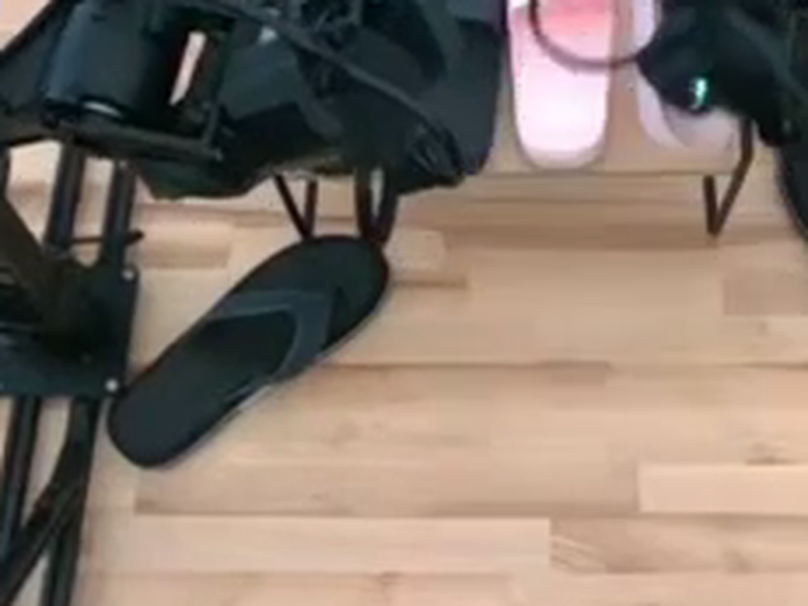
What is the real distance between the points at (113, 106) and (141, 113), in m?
0.01
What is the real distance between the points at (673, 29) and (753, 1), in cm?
7.7
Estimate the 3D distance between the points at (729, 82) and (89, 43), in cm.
37.6
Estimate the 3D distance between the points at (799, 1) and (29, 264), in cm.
60.2
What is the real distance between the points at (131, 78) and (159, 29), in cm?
2.9
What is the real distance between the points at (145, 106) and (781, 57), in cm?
38.8
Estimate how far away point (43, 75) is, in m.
0.49
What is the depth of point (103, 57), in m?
0.49
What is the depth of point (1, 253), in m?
0.77
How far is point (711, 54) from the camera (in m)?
0.68
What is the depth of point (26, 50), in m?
0.52
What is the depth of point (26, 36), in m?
0.53
